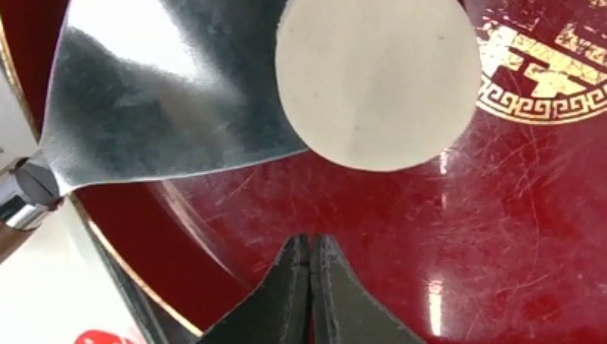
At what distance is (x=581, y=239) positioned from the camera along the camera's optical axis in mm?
213

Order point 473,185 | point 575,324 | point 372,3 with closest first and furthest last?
point 372,3
point 473,185
point 575,324

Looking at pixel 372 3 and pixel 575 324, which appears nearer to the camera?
pixel 372 3

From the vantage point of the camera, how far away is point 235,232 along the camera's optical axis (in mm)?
228

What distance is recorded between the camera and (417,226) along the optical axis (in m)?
0.22

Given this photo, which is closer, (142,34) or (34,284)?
(142,34)

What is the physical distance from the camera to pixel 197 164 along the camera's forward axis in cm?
18.4

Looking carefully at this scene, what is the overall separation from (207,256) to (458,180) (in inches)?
3.61

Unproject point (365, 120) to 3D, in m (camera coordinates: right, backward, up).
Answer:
(0.015, -0.157, 0.013)

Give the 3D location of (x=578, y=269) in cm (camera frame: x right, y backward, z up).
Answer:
(9.6, -21.9, -3.4)

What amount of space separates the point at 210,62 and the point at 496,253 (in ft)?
0.39

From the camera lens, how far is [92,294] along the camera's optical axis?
0.25 m

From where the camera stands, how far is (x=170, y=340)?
253 millimetres

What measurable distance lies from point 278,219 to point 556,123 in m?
0.10

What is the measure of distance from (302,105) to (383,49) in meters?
0.02

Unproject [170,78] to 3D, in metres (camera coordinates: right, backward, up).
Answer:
(-0.035, -0.171, 0.025)

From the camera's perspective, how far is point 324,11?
148 mm

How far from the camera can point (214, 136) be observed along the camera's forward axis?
0.584 ft

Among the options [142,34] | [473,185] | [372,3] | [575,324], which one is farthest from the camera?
[575,324]

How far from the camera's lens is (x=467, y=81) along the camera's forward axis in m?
0.15

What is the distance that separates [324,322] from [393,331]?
11 millimetres

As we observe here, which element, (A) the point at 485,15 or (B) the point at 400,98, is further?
(A) the point at 485,15
